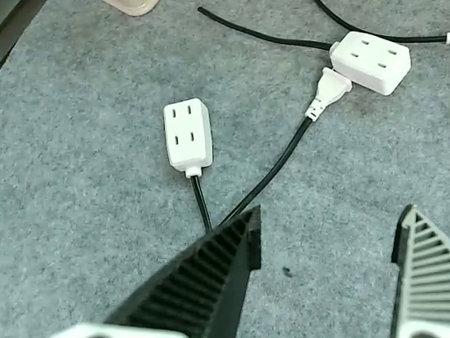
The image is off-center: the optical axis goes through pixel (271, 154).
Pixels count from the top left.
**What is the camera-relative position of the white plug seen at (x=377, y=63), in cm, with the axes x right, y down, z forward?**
6.7, -5.9, 25.7

